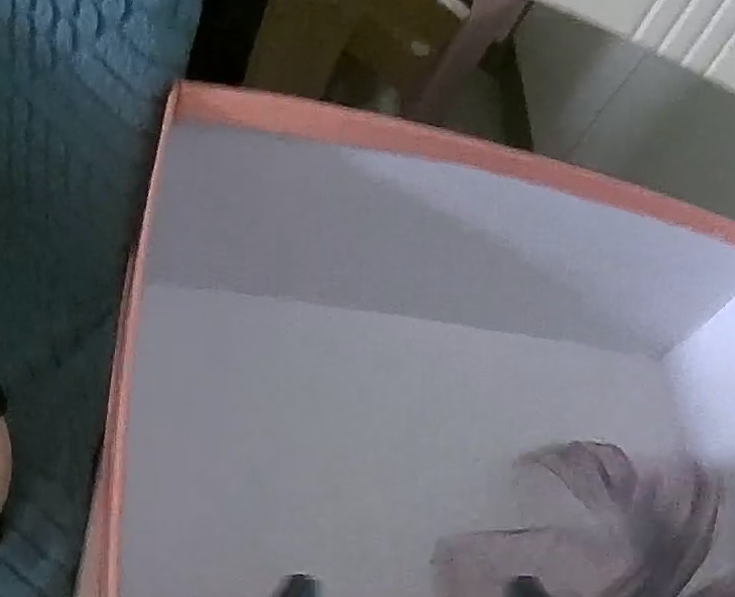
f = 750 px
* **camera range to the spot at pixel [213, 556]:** 28.1 cm
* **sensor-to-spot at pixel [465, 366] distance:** 37.5 cm
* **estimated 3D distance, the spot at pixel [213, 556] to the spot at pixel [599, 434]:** 20.8 cm
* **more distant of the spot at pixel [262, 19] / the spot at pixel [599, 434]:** The spot at pixel [599, 434]
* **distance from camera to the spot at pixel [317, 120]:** 27.9 cm
